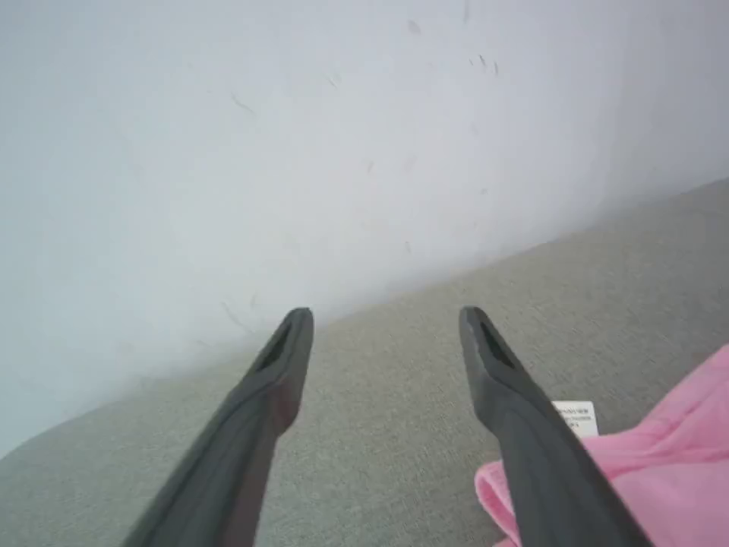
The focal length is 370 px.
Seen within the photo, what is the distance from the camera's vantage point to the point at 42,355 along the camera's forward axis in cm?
48.1

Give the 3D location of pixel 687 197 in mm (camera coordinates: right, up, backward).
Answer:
(390, 91, -406)

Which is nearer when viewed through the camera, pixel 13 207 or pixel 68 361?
pixel 13 207

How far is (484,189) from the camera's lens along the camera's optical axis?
510 millimetres

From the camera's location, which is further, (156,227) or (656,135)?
(656,135)

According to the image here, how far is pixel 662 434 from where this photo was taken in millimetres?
213

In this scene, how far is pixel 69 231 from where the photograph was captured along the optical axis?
1.334 feet

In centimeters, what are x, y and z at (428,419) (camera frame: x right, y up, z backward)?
(4.7, -10.8, -27.6)

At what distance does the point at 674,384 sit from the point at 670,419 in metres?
0.03

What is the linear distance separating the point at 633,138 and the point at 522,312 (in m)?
0.41

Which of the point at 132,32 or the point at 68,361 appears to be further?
the point at 68,361

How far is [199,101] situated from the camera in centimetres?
36.7

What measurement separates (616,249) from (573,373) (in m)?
0.18

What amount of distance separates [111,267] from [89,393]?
0.21 meters

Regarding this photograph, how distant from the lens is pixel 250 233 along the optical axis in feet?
1.51

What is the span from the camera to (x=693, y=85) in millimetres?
493

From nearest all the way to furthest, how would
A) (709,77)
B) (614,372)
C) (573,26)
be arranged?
(614,372)
(573,26)
(709,77)

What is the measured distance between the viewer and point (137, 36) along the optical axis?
327 millimetres

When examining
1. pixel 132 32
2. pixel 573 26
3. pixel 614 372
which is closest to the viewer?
pixel 614 372

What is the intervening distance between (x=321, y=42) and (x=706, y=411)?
43.2cm

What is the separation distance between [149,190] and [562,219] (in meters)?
0.57

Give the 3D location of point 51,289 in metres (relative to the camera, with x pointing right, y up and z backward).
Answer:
(-0.350, -0.018, -0.437)

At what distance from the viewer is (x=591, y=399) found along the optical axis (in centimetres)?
24.9
